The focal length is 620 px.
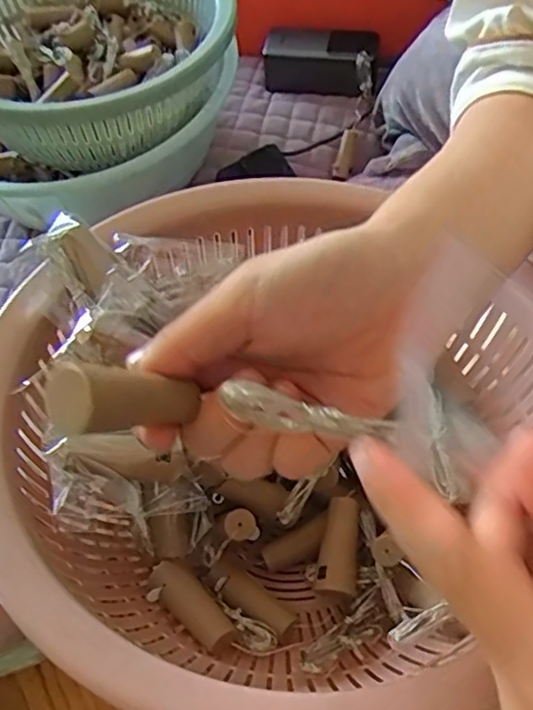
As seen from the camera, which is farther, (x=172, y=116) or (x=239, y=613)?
(x=172, y=116)

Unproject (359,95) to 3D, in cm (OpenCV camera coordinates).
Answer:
(10.5, -28.4, 72.9)

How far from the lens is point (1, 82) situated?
24.07 inches

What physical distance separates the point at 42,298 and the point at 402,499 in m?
0.22

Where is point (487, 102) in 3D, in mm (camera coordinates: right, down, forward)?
(102, -114, 299)

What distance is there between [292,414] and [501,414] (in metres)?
0.19

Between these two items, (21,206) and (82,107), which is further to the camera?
(21,206)

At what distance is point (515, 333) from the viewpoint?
0.32 meters

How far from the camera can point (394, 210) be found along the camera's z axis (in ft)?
0.74

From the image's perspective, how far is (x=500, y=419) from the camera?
1.107 feet

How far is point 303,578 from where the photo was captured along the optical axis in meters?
0.33

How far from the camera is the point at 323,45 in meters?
0.75

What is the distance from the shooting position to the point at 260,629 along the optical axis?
0.28 meters

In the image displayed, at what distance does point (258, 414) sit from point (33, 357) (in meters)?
0.15

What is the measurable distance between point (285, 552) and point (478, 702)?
14.3 cm

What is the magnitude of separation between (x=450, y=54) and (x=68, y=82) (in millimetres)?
345

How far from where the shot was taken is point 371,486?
15.5 cm

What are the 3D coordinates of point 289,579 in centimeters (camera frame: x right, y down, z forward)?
(1.3, 12.2, 32.6)

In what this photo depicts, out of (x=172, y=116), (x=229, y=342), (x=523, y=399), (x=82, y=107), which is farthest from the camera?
(x=172, y=116)

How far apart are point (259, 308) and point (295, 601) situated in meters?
0.19

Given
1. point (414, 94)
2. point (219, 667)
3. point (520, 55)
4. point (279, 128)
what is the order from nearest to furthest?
point (219, 667) → point (520, 55) → point (414, 94) → point (279, 128)

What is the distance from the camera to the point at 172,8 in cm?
65.9
